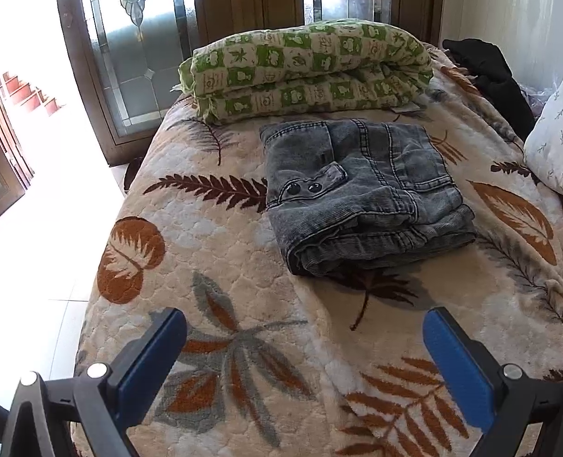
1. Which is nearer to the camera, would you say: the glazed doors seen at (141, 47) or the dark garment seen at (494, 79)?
The dark garment sits closer.
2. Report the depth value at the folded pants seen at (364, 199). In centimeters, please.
About 23.8 cm from the camera.
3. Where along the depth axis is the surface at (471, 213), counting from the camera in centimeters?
Somewhere near 25.0 cm.
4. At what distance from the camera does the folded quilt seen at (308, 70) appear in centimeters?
Roughly 41.8 cm.
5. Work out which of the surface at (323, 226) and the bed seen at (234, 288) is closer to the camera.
The surface at (323, 226).
